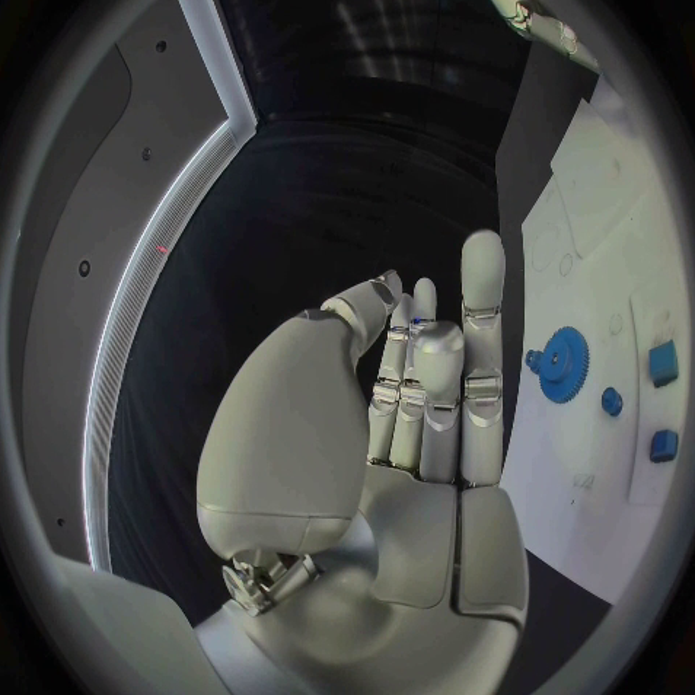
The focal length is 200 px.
**What's the z-distance of the point at [321, 134] from the camera? Reply in plain English.**
From where the picture was taken, the point at [321, 134] is about 33.9 in away.

**The point at [219, 308] — depth? Reply in plain English.**
In camera coordinates, the point at [219, 308] has a depth of 28.1 in.

**How far is the point at [219, 308] from the point at [321, 134]? Reply in plain English.**
In the real scene, the point at [219, 308] and the point at [321, 134] are separated by 35.9 in, point to point.

**What's the depth of the point at [290, 232] in this frame? Reply in plain English.**
The point at [290, 232] lies at roughly 28.7 in from the camera.

**Let me check the distance from the point at [239, 324] to the point at [242, 252]. Reply in plain English.**
Straight-line distance, the point at [239, 324] to the point at [242, 252]: 10.6 in.

**Need depth of the point at [239, 324] from the camera. Reply in plain English.**
Looking through the camera, the point at [239, 324] is about 26.8 in away.

